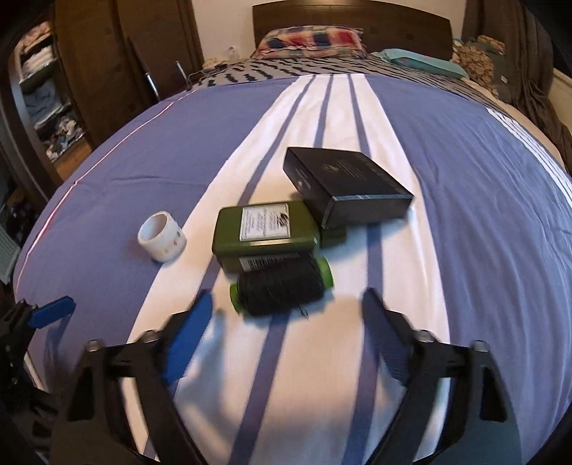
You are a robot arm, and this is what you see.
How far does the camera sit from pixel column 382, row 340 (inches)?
3.3 in

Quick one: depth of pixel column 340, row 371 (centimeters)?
9.4 cm

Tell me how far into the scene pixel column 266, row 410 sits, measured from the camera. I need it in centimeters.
8.5 cm

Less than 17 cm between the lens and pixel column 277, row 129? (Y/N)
N

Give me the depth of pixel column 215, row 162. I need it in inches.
9.5 in

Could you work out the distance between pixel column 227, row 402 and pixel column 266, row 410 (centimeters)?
2.1 cm

